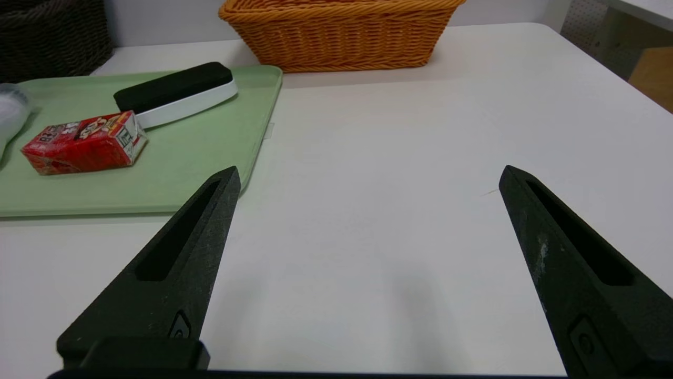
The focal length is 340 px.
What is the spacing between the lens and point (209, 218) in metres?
0.094

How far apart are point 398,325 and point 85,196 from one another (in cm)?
27.6

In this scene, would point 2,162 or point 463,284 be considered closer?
point 463,284

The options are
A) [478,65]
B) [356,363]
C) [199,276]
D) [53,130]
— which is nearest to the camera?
[199,276]

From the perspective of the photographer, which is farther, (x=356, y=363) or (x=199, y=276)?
(x=356, y=363)

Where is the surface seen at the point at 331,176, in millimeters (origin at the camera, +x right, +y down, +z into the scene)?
(-7, -13, 287)

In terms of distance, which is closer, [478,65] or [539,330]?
[539,330]

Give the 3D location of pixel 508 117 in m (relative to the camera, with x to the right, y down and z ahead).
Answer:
(0.168, -0.074, 0.339)

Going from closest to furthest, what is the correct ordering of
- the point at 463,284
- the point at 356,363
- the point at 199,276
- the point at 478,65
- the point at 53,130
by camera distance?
the point at 199,276, the point at 356,363, the point at 463,284, the point at 53,130, the point at 478,65

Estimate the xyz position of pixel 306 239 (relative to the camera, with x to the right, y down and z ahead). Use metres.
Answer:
(-0.023, 0.033, 0.237)

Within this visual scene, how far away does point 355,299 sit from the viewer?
0.200 m

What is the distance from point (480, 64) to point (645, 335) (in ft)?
1.445

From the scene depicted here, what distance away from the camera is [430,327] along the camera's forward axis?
7.25 inches

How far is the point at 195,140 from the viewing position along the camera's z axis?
34.1cm

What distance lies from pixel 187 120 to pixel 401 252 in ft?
0.926

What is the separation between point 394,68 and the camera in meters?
0.447

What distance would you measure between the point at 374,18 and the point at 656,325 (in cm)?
38.6

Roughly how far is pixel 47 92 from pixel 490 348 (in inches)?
23.05

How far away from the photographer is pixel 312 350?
0.179 meters

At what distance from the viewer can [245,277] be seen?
8.53 inches

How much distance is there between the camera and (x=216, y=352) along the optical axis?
0.182m

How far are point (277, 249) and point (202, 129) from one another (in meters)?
0.191

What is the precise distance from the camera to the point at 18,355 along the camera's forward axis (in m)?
0.188
